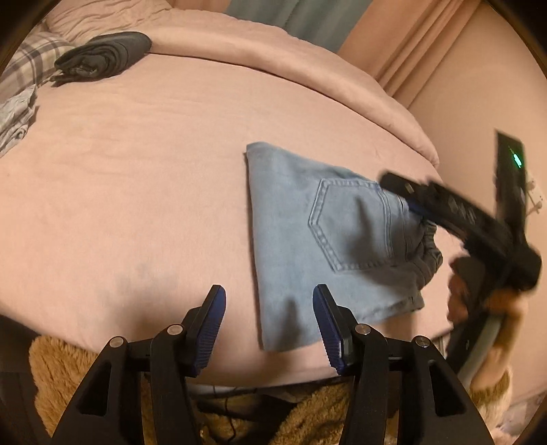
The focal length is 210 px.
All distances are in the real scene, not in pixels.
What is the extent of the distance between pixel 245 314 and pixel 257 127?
0.905 ft

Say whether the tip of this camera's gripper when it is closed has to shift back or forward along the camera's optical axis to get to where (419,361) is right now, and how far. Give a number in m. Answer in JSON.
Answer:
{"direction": "back", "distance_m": 0.080}

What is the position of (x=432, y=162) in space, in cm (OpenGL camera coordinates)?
(71.0, 31.2, -69.5)

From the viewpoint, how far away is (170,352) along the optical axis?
0.059 meters

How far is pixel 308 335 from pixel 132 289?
14.9cm

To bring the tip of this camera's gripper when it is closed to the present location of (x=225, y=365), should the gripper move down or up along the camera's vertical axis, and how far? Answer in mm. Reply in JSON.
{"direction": "down", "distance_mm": 69}

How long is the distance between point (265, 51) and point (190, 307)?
2.012 feet

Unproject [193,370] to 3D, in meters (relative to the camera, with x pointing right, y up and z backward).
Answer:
(-0.027, -0.048, -0.060)

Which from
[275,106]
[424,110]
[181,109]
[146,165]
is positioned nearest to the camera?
[146,165]

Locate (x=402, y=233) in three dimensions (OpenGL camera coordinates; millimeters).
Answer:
(151, 0, -211)

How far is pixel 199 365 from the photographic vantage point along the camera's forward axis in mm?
64

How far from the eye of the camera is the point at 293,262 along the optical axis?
0.184 meters

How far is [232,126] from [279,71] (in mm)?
337

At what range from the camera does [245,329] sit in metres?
0.161

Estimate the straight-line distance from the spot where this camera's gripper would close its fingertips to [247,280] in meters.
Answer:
0.057

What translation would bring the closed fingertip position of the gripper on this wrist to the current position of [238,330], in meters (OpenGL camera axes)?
(-0.026, -0.044, -0.028)

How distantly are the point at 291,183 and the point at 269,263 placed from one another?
0.288 feet

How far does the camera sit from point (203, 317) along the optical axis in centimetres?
8.3

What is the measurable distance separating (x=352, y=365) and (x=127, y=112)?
374mm

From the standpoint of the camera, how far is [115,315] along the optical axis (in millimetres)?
123

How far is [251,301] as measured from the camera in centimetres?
17.5

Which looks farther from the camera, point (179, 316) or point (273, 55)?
point (273, 55)

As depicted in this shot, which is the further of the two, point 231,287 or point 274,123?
point 274,123

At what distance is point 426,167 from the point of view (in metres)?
0.619

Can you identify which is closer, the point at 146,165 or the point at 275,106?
the point at 146,165

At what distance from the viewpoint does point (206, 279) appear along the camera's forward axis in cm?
17.0

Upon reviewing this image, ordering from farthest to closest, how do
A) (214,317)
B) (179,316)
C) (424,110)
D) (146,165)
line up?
1. (424,110)
2. (146,165)
3. (179,316)
4. (214,317)
